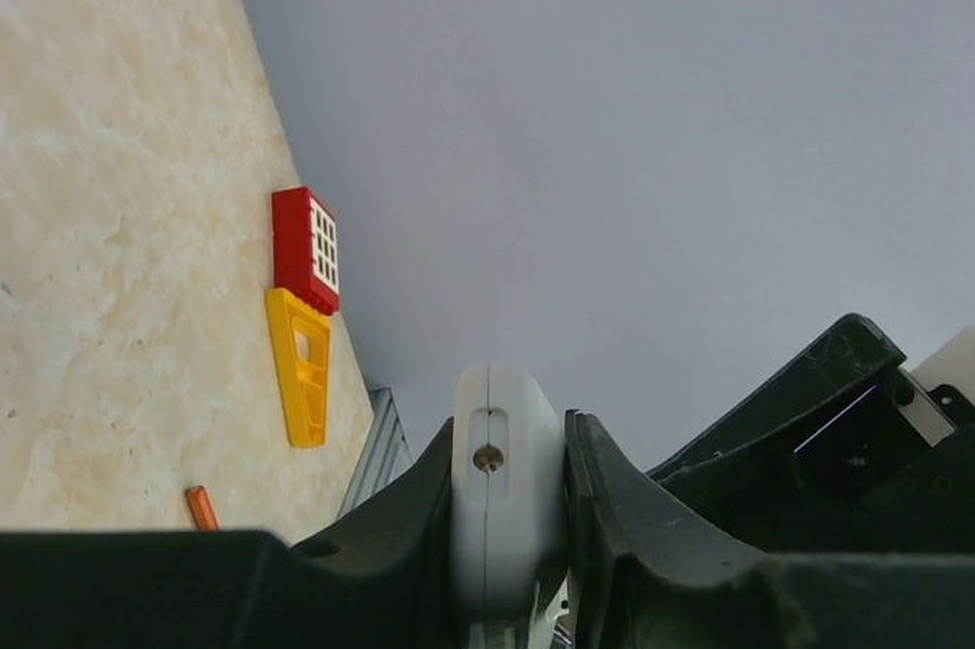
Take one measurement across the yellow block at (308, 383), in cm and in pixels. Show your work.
Physical span ≈ 12.7 cm
Endpoints: (295, 296), (318, 443)
Span in pixels = √((318 − 295)² + (443 − 296)²) = 149 px
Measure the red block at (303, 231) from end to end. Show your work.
Physical span ≈ 10.3 cm
Endpoints: (302, 187), (307, 302)
Span in pixels = √((307 − 302)² + (302 − 187)²) = 115 px
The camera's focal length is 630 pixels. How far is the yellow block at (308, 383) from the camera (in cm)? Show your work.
Depth = focal length × physical span ÷ span in pixels = 630 × 12.7 ÷ 149 = 53.7 cm
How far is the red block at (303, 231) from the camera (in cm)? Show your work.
Depth = focal length × physical span ÷ span in pixels = 630 × 10.3 ÷ 115 = 56.4 cm
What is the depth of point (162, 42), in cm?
41.2
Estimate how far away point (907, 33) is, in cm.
61.2
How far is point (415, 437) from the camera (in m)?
0.820
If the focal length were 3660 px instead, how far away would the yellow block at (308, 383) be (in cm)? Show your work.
Depth = focal length × physical span ÷ span in pixels = 3660 × 12.7 ÷ 149 = 312.0 cm
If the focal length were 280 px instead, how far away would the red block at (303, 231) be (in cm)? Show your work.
Depth = focal length × physical span ÷ span in pixels = 280 × 10.3 ÷ 115 = 25.1 cm
